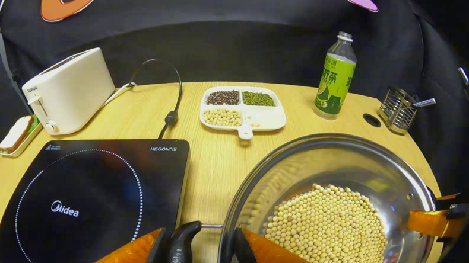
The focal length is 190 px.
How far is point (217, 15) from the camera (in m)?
0.349
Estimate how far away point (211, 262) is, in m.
0.158
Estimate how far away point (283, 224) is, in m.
0.171
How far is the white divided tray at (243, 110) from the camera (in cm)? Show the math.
Real span ≈ 15.0 cm
Opposite edges: (199, 113), (284, 113)
Span in the image = 284 - 199 = 85 px
Distance from the camera = focal length * real span / span in the image = 190 * 15.0 / 85 = 33.5 cm
